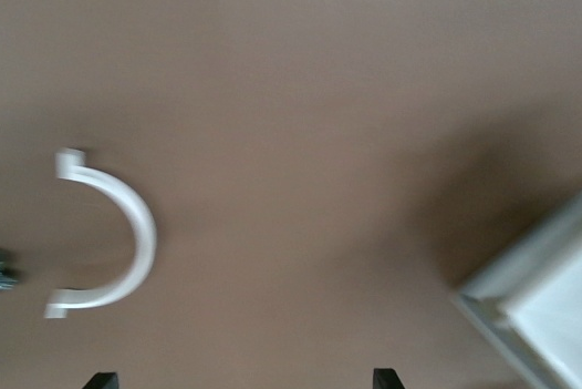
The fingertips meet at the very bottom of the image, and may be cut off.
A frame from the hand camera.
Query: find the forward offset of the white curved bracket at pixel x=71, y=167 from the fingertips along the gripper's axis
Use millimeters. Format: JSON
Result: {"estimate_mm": 270}
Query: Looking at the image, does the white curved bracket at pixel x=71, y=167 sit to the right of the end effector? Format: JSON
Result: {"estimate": false}
